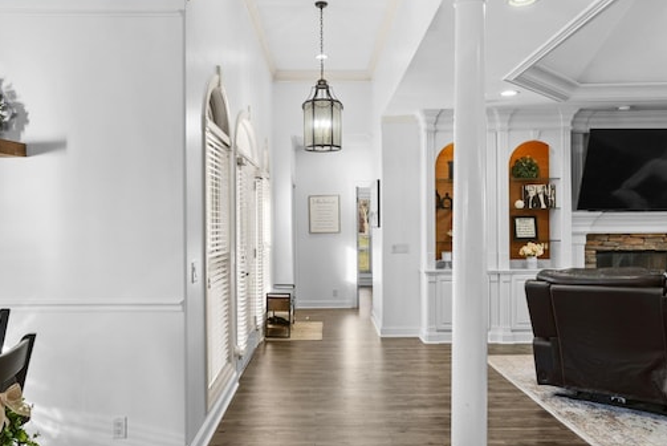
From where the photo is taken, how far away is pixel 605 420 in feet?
12.0

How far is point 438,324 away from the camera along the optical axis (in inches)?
245

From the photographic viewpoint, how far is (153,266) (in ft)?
9.54

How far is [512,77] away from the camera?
474 centimetres

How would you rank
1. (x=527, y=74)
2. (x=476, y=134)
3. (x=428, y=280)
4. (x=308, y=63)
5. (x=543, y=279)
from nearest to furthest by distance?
(x=476, y=134)
(x=543, y=279)
(x=527, y=74)
(x=428, y=280)
(x=308, y=63)

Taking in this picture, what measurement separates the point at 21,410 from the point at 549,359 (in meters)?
3.77

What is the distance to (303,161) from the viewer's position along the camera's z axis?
30.6 feet

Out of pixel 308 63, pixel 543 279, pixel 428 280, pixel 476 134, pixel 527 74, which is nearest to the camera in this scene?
pixel 476 134

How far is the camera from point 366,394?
424 centimetres

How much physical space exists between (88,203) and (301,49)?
462cm

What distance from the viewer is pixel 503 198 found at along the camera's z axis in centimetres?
625

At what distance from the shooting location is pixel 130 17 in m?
2.91

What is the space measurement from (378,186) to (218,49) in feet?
11.0

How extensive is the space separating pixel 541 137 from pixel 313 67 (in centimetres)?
335

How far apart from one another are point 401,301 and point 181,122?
4316 mm

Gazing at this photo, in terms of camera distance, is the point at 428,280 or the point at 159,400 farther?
the point at 428,280

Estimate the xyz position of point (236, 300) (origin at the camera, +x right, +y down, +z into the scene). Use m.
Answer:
(-0.86, 0.69, 4.65)

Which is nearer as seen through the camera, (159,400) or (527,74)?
(159,400)

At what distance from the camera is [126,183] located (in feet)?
9.56

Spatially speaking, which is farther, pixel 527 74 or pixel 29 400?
pixel 527 74

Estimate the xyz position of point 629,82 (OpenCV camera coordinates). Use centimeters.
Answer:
(303, -143, 541)

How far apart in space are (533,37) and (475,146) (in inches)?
58.3

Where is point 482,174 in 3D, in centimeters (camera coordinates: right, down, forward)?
(79, -26, 282)
